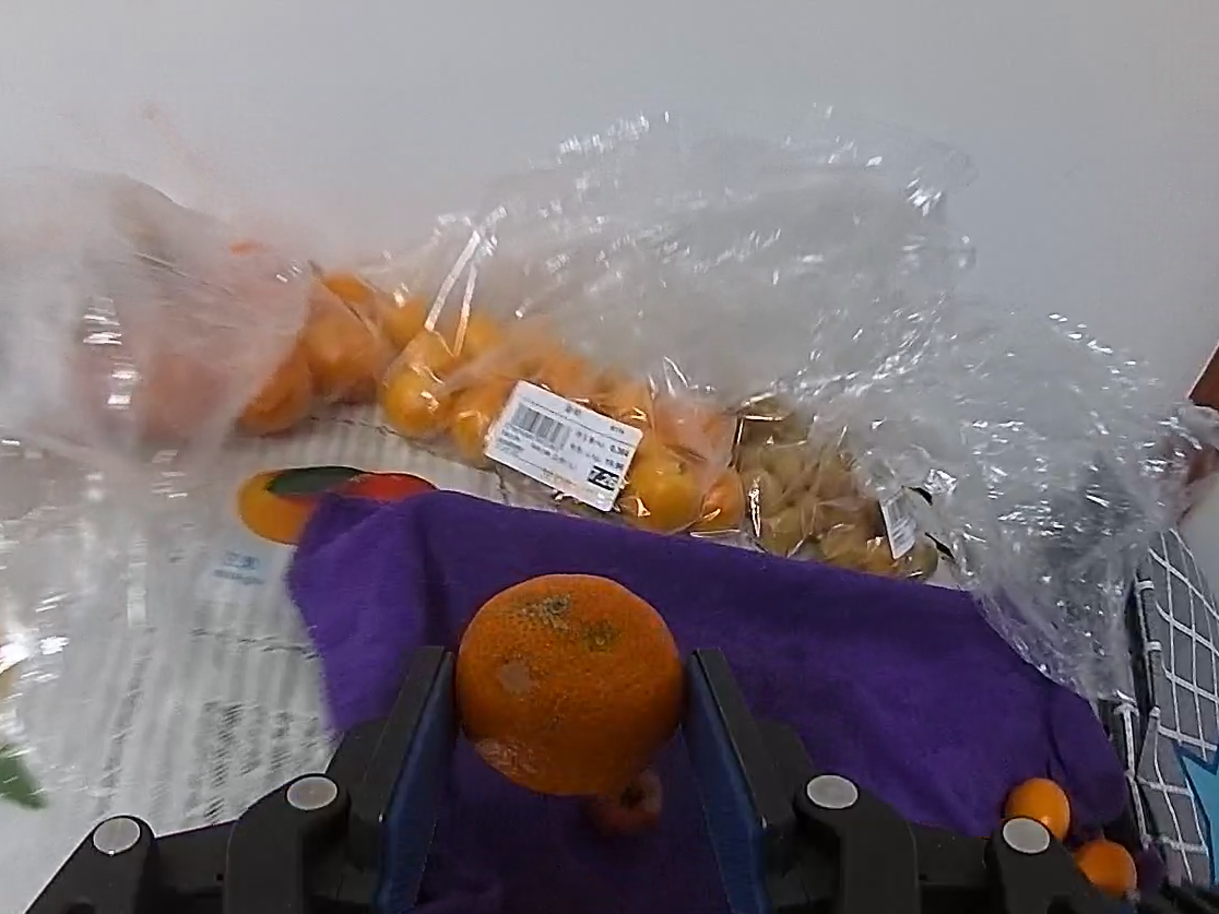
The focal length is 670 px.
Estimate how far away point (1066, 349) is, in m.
0.252
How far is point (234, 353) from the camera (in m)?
0.223
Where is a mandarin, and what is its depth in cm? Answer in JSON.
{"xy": [570, 681], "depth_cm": 10.7}
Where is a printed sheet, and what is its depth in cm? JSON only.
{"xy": [35, 665], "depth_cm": 15.2}
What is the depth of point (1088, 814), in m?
0.216
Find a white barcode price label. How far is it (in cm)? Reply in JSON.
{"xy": [570, 447], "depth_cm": 28.0}
